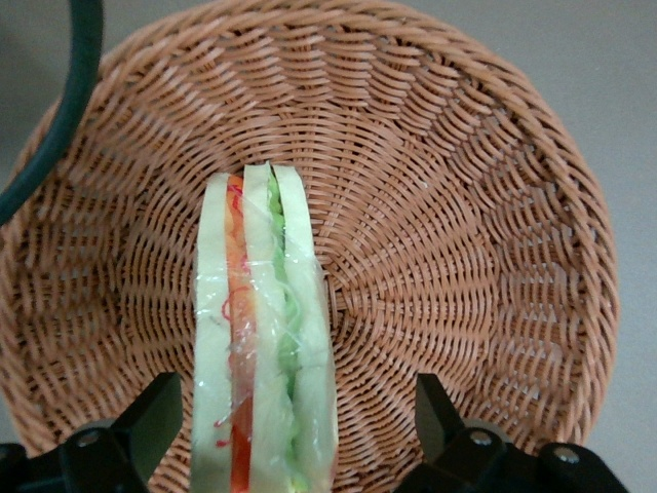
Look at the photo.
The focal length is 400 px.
[INFO] the spot at pixel <415, 202> z distance from camera: 217 millimetres
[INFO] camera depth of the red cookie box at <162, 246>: no red cookie box visible
[INFO] the spot at pixel <238, 213> to the spot at pixel <451, 114> dist: 113 millimetres
[INFO] camera-to-basket at <461, 205> distance: 219 millimetres
